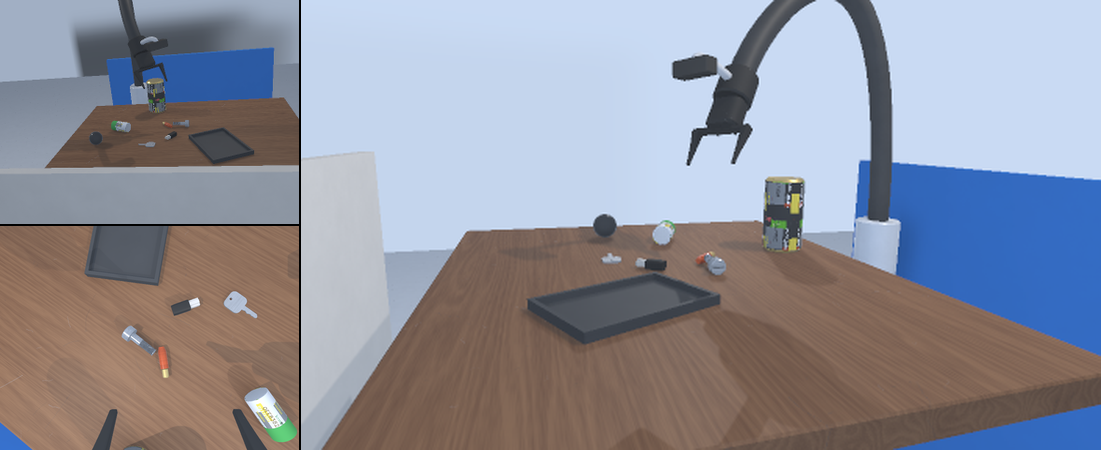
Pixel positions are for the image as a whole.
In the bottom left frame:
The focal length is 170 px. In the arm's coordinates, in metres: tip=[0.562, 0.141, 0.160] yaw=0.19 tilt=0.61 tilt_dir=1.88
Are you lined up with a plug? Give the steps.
Plug: pixel (163, 362)
Where the gripper would land if it went straight down: (174, 378)
Error right in the picture: about -0.015 m
Error up in the picture: about 0.027 m
Picture right, in the arm's axes = (cos(yaw), sin(yaw)) = (cos(0.19), sin(0.19)) = (0.982, 0.189)
Picture up, in the arm's axes = (-sin(yaw), cos(yaw)) = (-0.189, 0.982)
Move = error right * picture right + error up * picture up = -0.015 * (0.982, 0.189) + 0.027 * (-0.189, 0.982) = (-0.020, 0.024) m
Target = tip + move = (0.562, 0.141) + (-0.020, 0.024) = (0.542, 0.165) m
Length of the move = sqrt((-0.020)^2 + 0.024^2) = 0.031 m
Lined up (within 0.02 m)? 0.031 >= 0.02, so no
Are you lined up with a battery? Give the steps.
Battery: pixel (270, 415)
Where the gripper would land if it went straight down: (174, 378)
Error right in the picture: about 0.121 m
Error up in the picture: about -0.040 m
Picture right, in the arm's axes = (cos(yaw), sin(yaw)) = (cos(0.19), sin(0.19)) = (0.982, 0.189)
Picture up, in the arm's axes = (-sin(yaw), cos(yaw)) = (-0.189, 0.982)
Move = error right * picture right + error up * picture up = 0.121 * (0.982, 0.189) + (-0.040) * (-0.189, 0.982) = (0.126, -0.016) m
Target = tip + move = (0.562, 0.141) + (0.126, -0.016) = (0.688, 0.125) m
Length of the move = sqrt(0.126^2 + (-0.016)^2) = 0.127 m
Lined up (within 0.02 m)? 0.127 >= 0.02, so no
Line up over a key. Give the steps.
Key: pixel (238, 304)
Where the gripper would land if it went straight down: (174, 378)
Error right in the picture: about 0.098 m
Error up in the picture: about 0.113 m
Picture right, in the arm's axes = (cos(yaw), sin(yaw)) = (cos(0.19), sin(0.19)) = (0.982, 0.189)
Picture up, in the arm's axes = (-sin(yaw), cos(yaw)) = (-0.189, 0.982)
Move = error right * picture right + error up * picture up = 0.098 * (0.982, 0.189) + 0.113 * (-0.189, 0.982) = (0.075, 0.129) m
Target = tip + move = (0.562, 0.141) + (0.075, 0.129) = (0.637, 0.270) m
Length of the move = sqrt(0.075^2 + 0.129^2) = 0.149 m
Already lined up (within 0.02 m)? 0.149 >= 0.02, so no
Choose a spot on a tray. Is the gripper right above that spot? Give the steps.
Tray: pixel (127, 252)
Where the gripper would land if it went straight down: (174, 378)
Error right in the picture: about -0.073 m
Error up in the picture: about 0.205 m
Picture right, in the arm's axes = (cos(yaw), sin(yaw)) = (cos(0.19), sin(0.19)) = (0.982, 0.189)
Picture up, in the arm's axes = (-sin(yaw), cos(yaw)) = (-0.189, 0.982)
Move = error right * picture right + error up * picture up = -0.073 * (0.982, 0.189) + 0.205 * (-0.189, 0.982) = (-0.110, 0.188) m
Target = tip + move = (0.562, 0.141) + (-0.110, 0.188) = (0.452, 0.329) m
Length of the move = sqrt((-0.110)^2 + 0.188^2) = 0.218 m
Lined up (within 0.02 m)? 0.218 >= 0.02, so no
